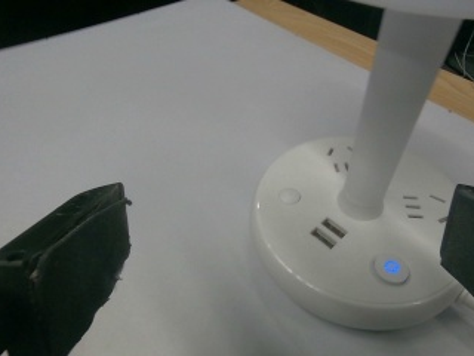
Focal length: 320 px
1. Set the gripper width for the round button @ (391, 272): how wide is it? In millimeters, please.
15mm
